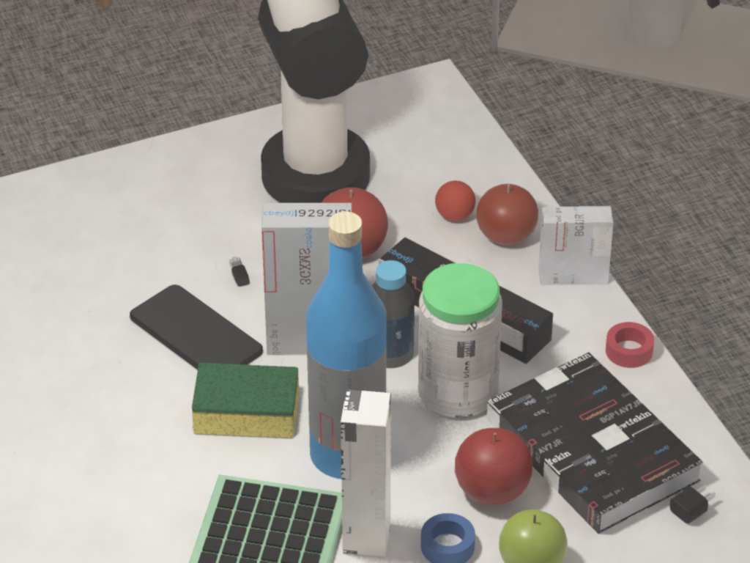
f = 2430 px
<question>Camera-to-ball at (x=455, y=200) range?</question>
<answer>~2.64m</answer>
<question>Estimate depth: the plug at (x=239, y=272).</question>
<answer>~2.59m</answer>
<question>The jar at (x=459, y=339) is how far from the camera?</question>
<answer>~2.37m</answer>
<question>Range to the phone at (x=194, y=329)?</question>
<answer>~2.53m</answer>
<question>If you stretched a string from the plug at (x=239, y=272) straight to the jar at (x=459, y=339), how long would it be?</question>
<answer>~0.33m</answer>
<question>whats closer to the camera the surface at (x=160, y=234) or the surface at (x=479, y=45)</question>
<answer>The surface at (x=160, y=234)</answer>
